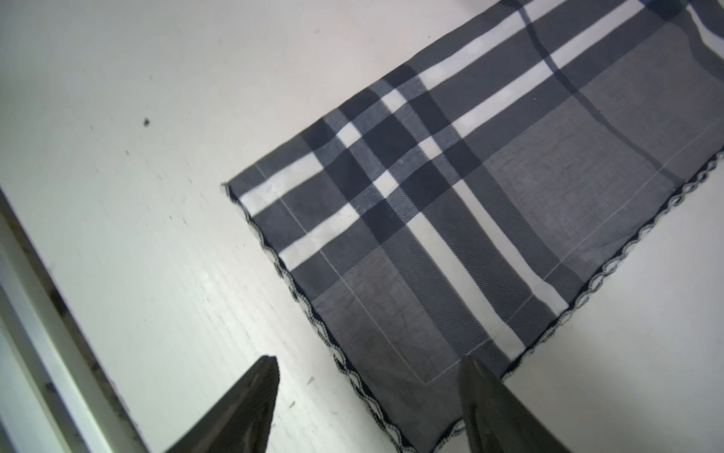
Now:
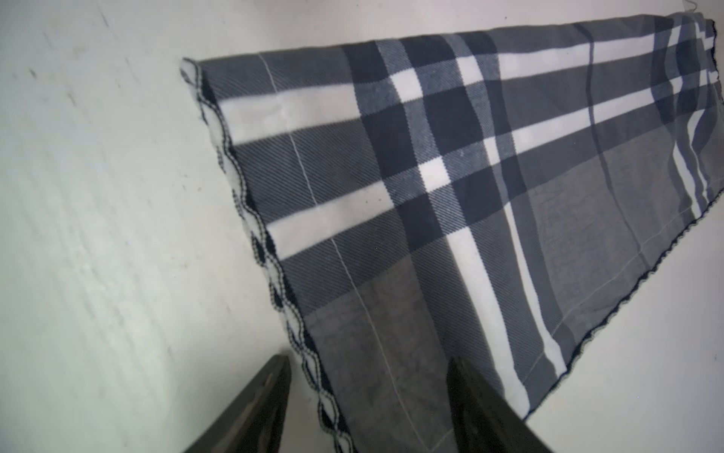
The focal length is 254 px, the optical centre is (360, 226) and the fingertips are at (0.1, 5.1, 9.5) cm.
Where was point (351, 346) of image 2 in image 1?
[346, 314]
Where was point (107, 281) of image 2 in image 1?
[214, 303]
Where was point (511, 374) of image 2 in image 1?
[492, 316]
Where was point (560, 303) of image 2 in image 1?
[554, 248]
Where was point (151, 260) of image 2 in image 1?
[230, 288]
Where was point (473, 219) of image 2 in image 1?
[423, 205]
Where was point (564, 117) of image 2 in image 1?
[514, 82]
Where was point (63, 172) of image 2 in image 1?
[188, 257]
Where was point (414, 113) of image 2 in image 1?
[358, 150]
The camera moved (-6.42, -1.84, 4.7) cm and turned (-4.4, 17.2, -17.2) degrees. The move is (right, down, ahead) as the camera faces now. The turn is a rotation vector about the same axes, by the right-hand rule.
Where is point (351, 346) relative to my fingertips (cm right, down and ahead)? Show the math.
Match in image 1: (346, 314)
Lens distortion: small
With the camera's turn undone = (346, 314) rotated by (4.4, -17.2, 17.2) degrees = (243, 279)
Shift in x = 243 - 351 = -108 px
Pixels from centre = 243 - 360 = -117 px
Depth = (focal length * move right - pixels from centre * move ahead) / shift = (254 * (-6.42) - (-117) * 4.7) / (-108) = (-1630.68 - (-549.9)) / (-108) = -1080.78 / (-108) = 10.0 cm
Right of the camera: about -0.4 cm
Down from the camera: about 4.4 cm
From the fingertips = (right, down, depth) - fingertips = (-0.4, 4.4, 10.0) - (0.1, 5.1, 9.5) = (-0.5, -0.7, 0.5) cm
Would closing now pinch that exact spot? maybe
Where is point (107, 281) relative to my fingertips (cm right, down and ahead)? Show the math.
Match in image 1: (214, 303)
Lens distortion: small, but non-square pixels can throw off triangulation
Depth by eye: about 8.1 cm
Right of the camera = (x - centre x) * depth / focal length = (107 - 360) * 8.1 / 254 = -8.1 cm
Down from the camera = (y - centre y) * depth / focal length = (281 - 226) * 8.1 / 254 = 1.8 cm
From the fingertips = (right, down, depth) - fingertips = (-8.1, 1.8, 8.1) - (0.1, 5.1, 9.5) = (-8.2, -3.3, -1.4) cm
Would closing now pinch that exact spot? no
